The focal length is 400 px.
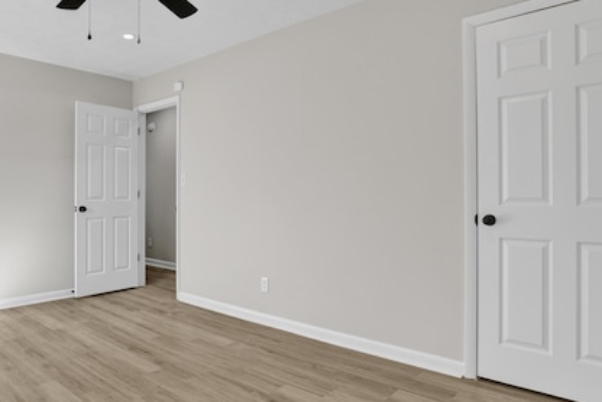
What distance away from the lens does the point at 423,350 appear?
2736mm

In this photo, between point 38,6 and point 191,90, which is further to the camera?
point 191,90

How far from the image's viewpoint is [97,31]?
322 cm

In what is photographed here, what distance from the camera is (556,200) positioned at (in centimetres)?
242

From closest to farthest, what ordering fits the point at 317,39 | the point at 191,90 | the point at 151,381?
the point at 151,381
the point at 317,39
the point at 191,90

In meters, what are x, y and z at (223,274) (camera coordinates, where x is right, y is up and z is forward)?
(-0.79, -0.72, 3.84)

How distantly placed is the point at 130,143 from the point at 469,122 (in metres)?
3.67

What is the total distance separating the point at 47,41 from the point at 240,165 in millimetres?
2132

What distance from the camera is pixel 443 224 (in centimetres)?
269

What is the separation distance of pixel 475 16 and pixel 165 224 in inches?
201

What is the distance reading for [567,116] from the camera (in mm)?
2378

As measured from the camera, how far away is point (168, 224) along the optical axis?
20.2 feet

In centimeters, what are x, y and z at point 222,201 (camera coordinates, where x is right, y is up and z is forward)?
(-81, -1, 387)

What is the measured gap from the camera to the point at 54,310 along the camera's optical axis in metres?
3.64

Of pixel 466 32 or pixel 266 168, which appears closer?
pixel 466 32

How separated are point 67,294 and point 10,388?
7.42 ft

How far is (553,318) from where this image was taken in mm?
2416

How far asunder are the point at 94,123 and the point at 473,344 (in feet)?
13.6

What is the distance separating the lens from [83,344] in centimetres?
278

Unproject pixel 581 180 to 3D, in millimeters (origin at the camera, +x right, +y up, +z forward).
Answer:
(1466, 111, 2364)

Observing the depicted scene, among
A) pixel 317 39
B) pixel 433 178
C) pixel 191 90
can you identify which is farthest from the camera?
pixel 191 90

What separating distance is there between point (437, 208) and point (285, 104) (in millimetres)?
1494
